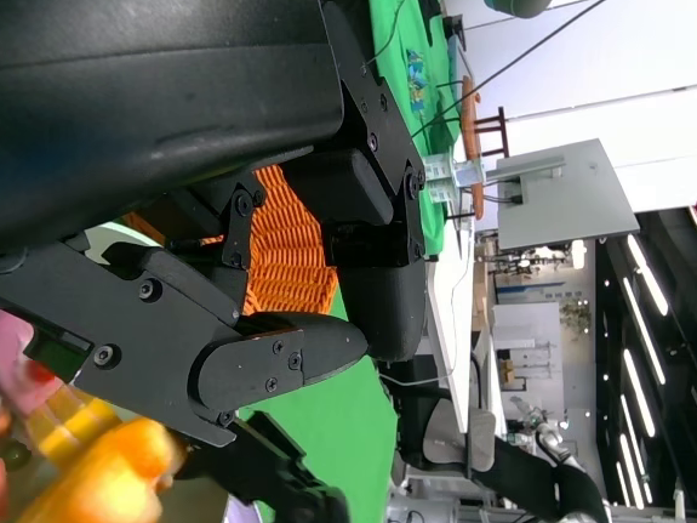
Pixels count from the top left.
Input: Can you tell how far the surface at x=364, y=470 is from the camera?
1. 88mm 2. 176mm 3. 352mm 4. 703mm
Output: 4
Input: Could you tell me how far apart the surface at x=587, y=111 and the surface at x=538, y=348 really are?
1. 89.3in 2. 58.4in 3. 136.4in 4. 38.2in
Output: 3
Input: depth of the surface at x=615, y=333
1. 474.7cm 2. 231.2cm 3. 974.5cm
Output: 1
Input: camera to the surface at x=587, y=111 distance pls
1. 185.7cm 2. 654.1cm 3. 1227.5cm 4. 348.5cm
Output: 1
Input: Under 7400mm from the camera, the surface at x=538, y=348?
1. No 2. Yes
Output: 2
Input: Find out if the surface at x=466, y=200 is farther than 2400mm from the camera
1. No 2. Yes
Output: 1
